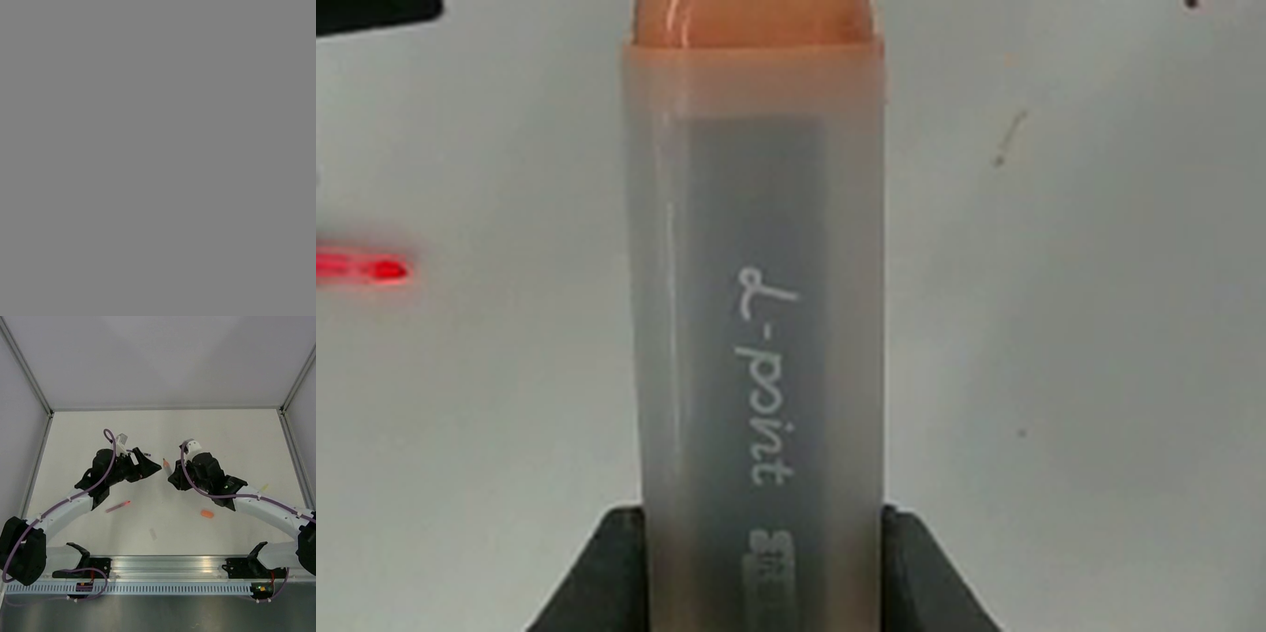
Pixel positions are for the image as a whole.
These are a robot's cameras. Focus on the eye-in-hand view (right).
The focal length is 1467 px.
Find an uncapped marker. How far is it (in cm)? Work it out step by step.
Location: (763, 162)
Edges: (631, 277), (882, 277)
Span in the image = 882 − 631 = 251 px
Actual span ≈ 2.3 cm
Distance = focal length × actual span ÷ span in the image = 1467 × 2.3 ÷ 251 = 13.4 cm
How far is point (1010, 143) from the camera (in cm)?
30.5
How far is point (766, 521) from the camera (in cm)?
13.7
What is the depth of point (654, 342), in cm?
13.5
